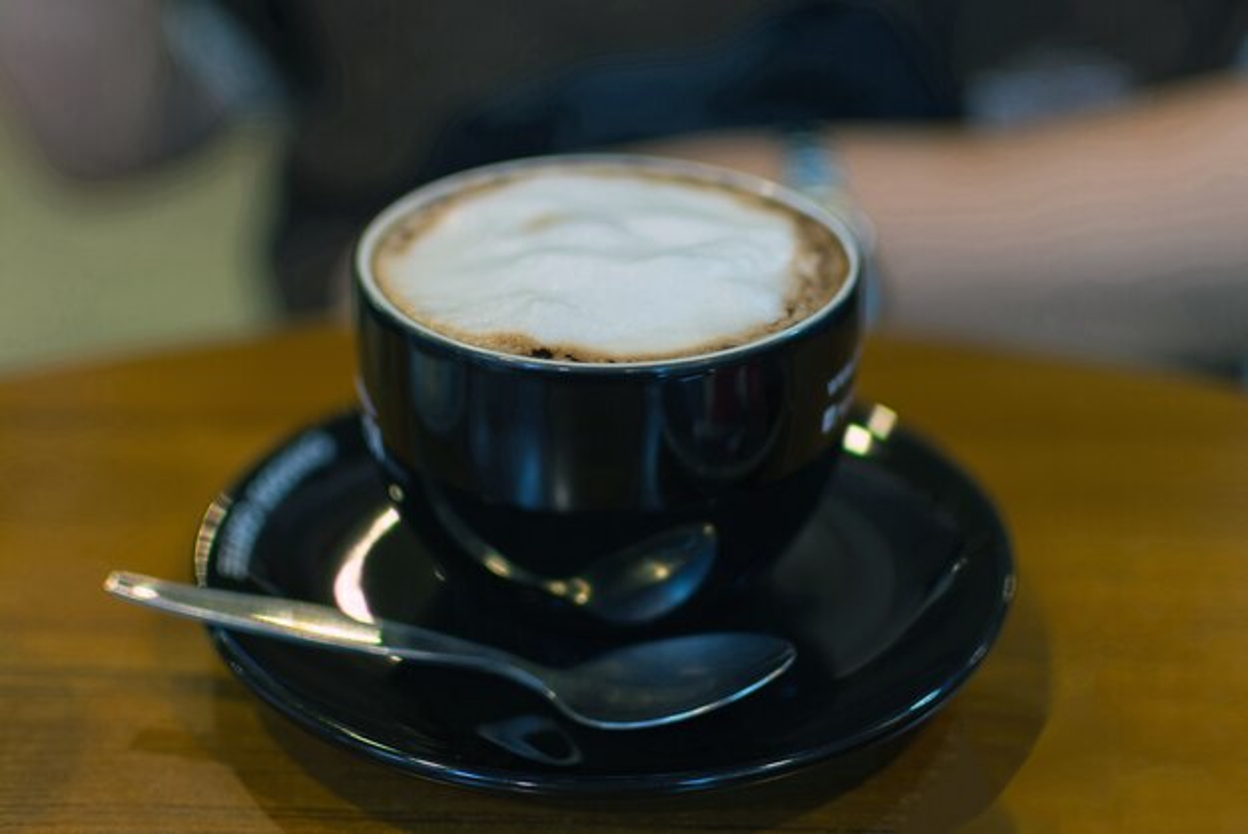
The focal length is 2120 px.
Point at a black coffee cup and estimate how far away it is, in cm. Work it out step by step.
Location: (603, 427)
Endpoints: (367, 435), (842, 419)
Apparent size = √((842 - 367)² + (435 - 419)²) = 475 px
Actual size ≈ 8.9 cm
Distance = focal length × actual size / apparent size = 2120 × 8.9 / 475 = 39.7 cm
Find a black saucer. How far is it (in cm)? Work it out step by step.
Location: (824, 595)
Endpoints: (214, 631), (997, 625)
Apparent size = √((997 - 214)² + (631 - 625)²) = 783 px
Actual size ≈ 15.3 cm
Distance = focal length × actual size / apparent size = 2120 × 15.3 / 783 = 41.4 cm
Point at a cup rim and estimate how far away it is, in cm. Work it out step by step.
Location: (603, 162)
Endpoints: (351, 262), (858, 258)
Apparent size = √((858 - 351)² + (262 - 258)²) = 507 px
Actual size ≈ 10.7 cm
Distance = focal length × actual size / apparent size = 2120 × 10.7 / 507 = 44.7 cm
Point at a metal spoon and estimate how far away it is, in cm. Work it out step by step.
Location: (571, 691)
Endpoints: (104, 589), (780, 673)
Apparent size = √((780 - 104)² + (673 - 589)²) = 681 px
Actual size ≈ 12.6 cm
Distance = focal length × actual size / apparent size = 2120 × 12.6 / 681 = 39.2 cm
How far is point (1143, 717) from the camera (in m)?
0.407
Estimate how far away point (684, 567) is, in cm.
41.1
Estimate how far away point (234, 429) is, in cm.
50.9
